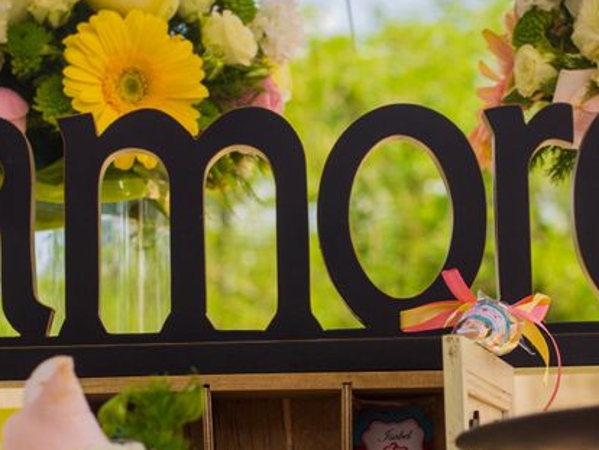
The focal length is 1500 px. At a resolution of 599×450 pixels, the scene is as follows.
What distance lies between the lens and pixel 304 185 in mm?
1851

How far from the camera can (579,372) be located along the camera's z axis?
1.84 m

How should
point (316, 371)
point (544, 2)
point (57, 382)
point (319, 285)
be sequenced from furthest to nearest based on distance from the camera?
point (319, 285)
point (544, 2)
point (316, 371)
point (57, 382)

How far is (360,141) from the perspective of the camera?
6.10ft

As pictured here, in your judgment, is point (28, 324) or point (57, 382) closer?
point (57, 382)

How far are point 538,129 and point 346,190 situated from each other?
0.25 metres

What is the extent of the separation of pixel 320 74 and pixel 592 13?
1041 centimetres

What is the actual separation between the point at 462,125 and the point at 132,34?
10.2 m

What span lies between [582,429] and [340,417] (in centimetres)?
97

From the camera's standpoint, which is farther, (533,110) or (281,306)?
(533,110)

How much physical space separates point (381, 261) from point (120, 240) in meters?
9.32

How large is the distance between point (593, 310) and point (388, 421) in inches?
368

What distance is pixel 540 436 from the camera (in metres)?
0.99

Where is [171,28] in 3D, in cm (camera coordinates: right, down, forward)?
(-20, -30, 234)

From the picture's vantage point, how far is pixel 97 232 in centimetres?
185

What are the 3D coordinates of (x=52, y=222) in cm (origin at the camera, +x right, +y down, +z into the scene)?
(-36, 0, 220)

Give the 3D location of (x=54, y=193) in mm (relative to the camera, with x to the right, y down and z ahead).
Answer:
(-359, -47, 2211)

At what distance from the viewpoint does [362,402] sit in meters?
1.93

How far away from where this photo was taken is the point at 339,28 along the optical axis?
12.9m

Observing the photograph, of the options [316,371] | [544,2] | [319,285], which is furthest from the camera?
[319,285]

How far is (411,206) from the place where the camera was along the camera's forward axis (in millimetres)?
11863

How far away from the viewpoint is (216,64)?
232 cm

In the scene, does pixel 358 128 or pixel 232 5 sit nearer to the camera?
pixel 358 128
